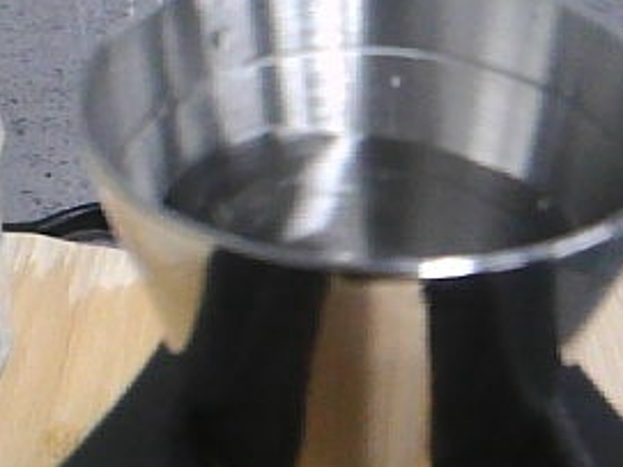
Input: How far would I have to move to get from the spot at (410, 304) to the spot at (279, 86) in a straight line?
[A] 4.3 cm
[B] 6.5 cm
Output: A
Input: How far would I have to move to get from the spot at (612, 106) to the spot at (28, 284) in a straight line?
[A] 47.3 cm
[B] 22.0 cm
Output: B
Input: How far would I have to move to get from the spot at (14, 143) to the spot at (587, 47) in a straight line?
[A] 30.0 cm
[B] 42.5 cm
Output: A
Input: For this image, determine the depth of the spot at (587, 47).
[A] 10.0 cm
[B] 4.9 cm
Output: A
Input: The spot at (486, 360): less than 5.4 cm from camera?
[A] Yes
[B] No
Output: B
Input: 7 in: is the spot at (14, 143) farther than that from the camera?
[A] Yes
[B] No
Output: A
